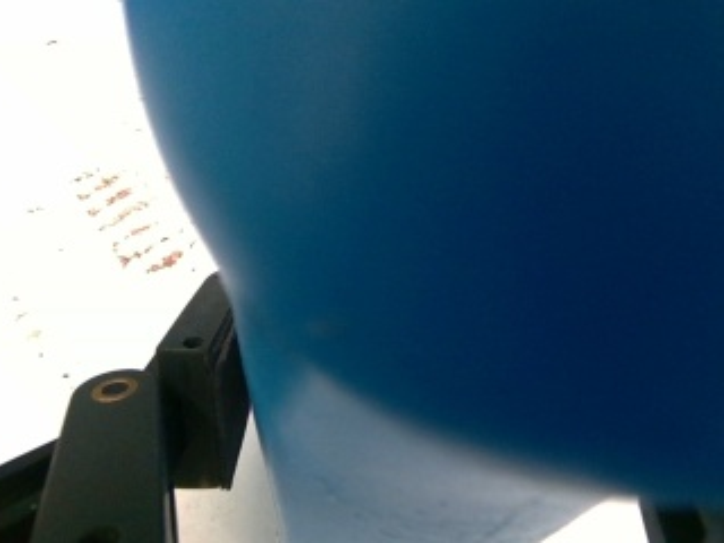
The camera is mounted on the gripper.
### Work out whether the spot at (78, 55) or the spot at (93, 207) is the more distant one.
The spot at (78, 55)

### Work out whether the spot at (12, 207) or the spot at (191, 408) is the more distant one.
The spot at (12, 207)

### Work out whether the spot at (127, 152) or the spot at (23, 320) is the more distant one.
The spot at (127, 152)

### Tell me how far it is between the spot at (191, 408) and the spot at (127, 152).
Approximately 19.0 centimeters

### Find the depth of the spot at (121, 213).
Approximately 21.0 centimeters

### how far apart the spot at (78, 55) and the spot at (93, 207)
Approximately 12.1 centimeters

